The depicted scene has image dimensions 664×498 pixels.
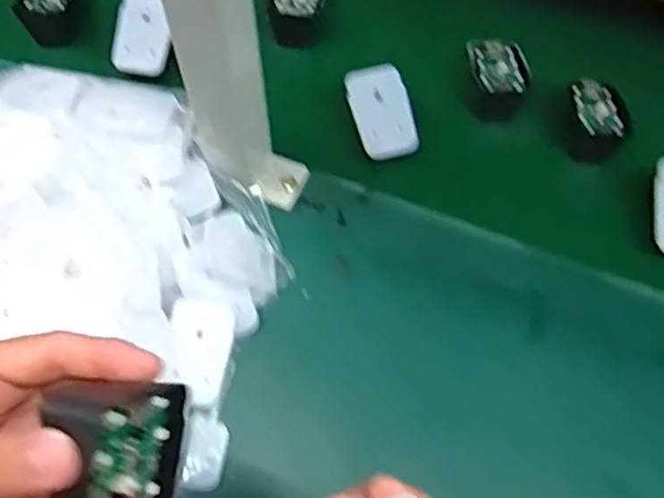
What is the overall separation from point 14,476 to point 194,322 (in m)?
0.256

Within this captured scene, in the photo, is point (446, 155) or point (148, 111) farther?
point (446, 155)

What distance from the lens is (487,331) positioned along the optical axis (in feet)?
1.620

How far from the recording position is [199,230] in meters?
0.492

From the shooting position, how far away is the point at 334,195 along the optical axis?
21.28 inches

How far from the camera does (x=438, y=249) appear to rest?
51.9 cm

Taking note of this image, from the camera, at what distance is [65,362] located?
0.264 metres

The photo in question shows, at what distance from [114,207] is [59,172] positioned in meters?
0.044

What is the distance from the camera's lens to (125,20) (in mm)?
581

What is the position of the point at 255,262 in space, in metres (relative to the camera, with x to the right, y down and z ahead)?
(-0.054, 0.010, 0.499)

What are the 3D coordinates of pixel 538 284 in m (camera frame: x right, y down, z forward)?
(0.150, 0.026, 0.508)

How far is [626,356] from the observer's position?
48.1 cm

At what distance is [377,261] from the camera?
51.7 centimetres

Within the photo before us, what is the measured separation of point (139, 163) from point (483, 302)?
26.4 centimetres

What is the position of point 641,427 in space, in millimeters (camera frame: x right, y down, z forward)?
(204, 118, 459)

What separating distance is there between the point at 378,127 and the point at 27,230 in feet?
0.873

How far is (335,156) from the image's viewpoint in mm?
585

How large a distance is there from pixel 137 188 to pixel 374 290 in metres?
0.183

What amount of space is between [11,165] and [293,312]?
219 millimetres

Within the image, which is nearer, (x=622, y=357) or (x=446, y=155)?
(x=622, y=357)
